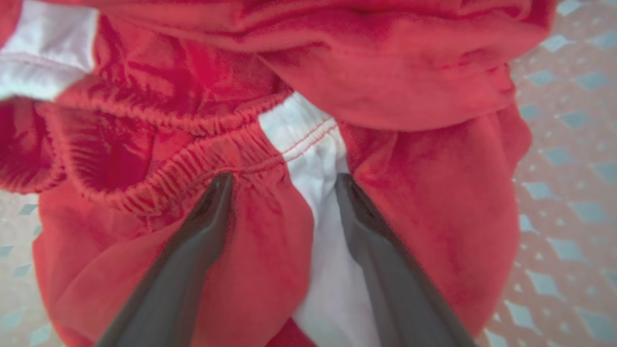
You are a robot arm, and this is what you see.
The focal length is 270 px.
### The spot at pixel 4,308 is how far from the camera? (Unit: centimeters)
9.2 centimeters

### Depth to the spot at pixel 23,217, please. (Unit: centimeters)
11.2 centimeters

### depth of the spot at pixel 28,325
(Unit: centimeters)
9.5 centimeters

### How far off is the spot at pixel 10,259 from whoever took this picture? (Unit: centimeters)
10.2 centimeters

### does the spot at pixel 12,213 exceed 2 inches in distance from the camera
yep

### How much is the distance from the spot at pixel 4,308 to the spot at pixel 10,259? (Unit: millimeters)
20 millimeters

